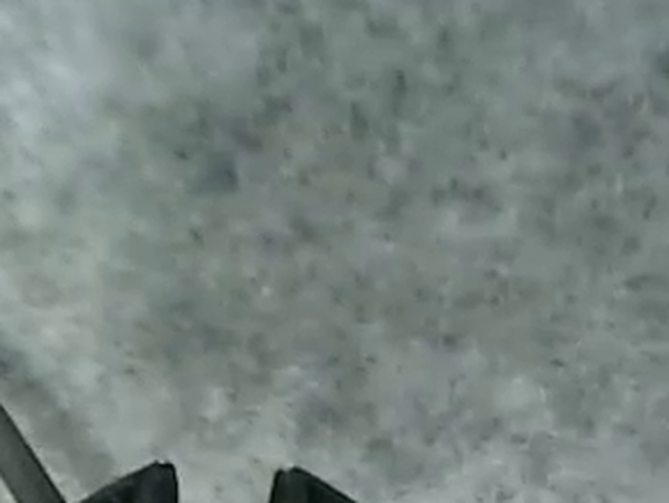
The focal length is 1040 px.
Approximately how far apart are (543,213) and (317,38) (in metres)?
0.034

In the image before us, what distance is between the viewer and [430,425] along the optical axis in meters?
0.131

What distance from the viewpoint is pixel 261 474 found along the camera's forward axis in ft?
0.435

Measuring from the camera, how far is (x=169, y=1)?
123 millimetres

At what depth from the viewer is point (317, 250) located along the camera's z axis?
0.420 feet

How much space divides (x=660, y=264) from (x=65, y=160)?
7.3 cm

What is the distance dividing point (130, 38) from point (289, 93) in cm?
2.0

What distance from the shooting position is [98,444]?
0.433 ft

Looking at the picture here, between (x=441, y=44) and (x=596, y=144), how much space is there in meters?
0.022

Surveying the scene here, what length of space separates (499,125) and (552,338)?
2.7 cm

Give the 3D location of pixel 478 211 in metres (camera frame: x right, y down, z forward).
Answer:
(0.017, -0.005, 0.127)

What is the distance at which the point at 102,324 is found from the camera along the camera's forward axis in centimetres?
12.9

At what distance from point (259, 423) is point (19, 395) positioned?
31mm

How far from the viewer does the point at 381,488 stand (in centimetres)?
13.3

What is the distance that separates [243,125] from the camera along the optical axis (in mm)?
126

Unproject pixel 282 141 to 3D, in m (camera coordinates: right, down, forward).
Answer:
(-0.006, -0.013, 0.126)

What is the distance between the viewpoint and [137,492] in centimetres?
11.5

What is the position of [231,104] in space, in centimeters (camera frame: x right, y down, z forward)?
(-1.2, -1.7, 12.5)
